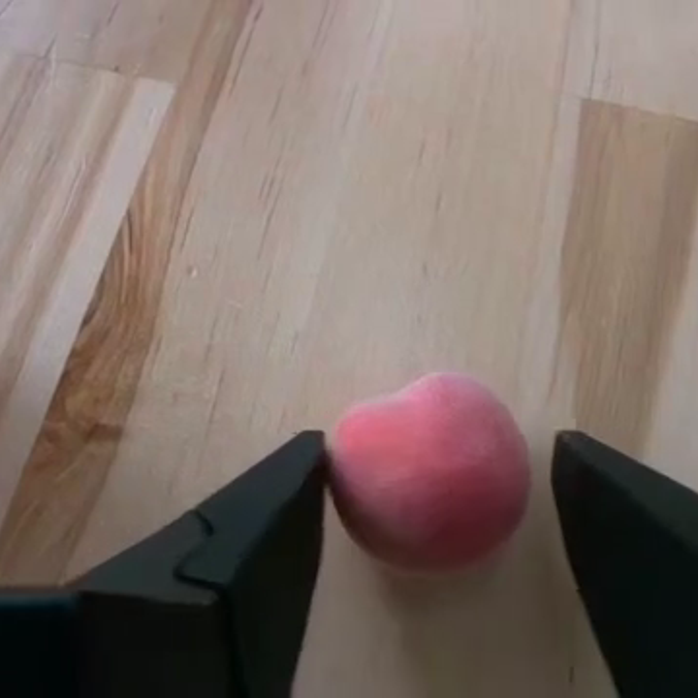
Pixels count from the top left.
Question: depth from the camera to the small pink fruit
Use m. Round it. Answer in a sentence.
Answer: From the lens, the small pink fruit is about 0.10 m away.

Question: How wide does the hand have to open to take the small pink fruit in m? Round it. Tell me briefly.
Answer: The width of the small pink fruit is 0.03 m.

